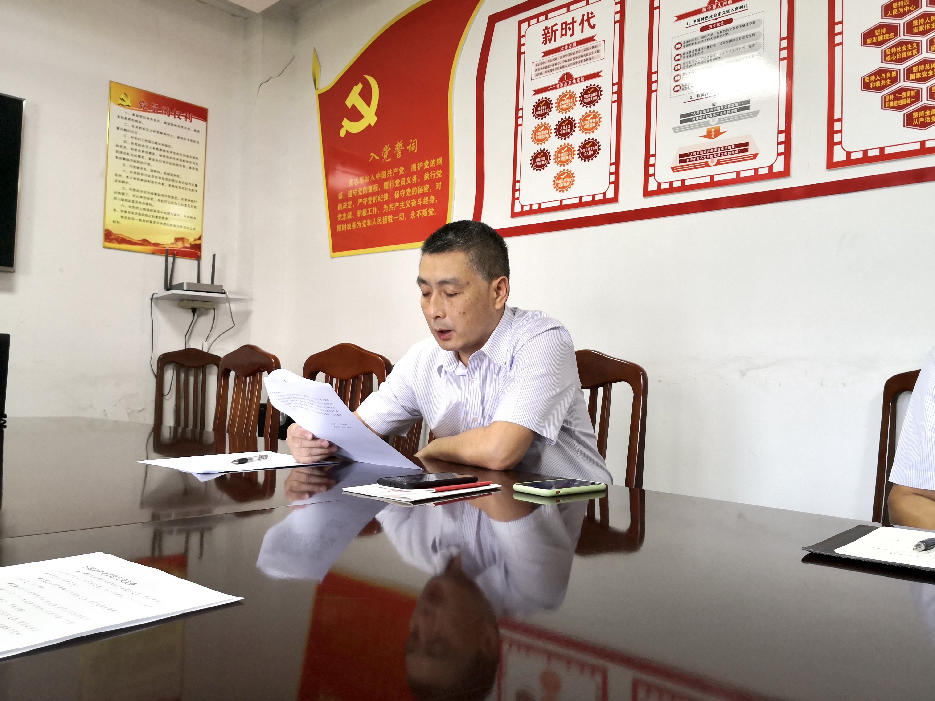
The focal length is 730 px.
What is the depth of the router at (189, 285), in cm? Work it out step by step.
Edge pixels: (163, 288), (223, 288)
Actual size across the line of sight ~ 27.2 cm
Apparent size = 223 - 163 = 60 px
Depth = focal length * actual size / apparent size = 730 * 27.2 / 60 = 330.9 cm
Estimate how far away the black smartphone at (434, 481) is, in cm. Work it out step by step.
Edge pixels: (380, 485), (475, 475)
Actual size across the line of sight ~ 15.2 cm
Apparent size = sqrt((475 - 380)**2 + (485 - 475)**2) = 96 px
Depth = focal length * actual size / apparent size = 730 * 15.2 / 96 = 115.6 cm
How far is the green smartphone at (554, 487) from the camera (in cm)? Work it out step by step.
Edge pixels: (516, 491), (603, 483)
Actual size across the line of sight ~ 14.3 cm
Apparent size = sqrt((603 - 516)**2 + (491 - 483)**2) = 87 px
Depth = focal length * actual size / apparent size = 730 * 14.3 / 87 = 120.0 cm
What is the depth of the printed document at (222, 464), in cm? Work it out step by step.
Edge pixels: (139, 461), (306, 464)
Actual size across the line of sight ~ 32.5 cm
Apparent size = sqrt((306 - 139)**2 + (464 - 461)**2) = 167 px
Depth = focal length * actual size / apparent size = 730 * 32.5 / 167 = 142.1 cm
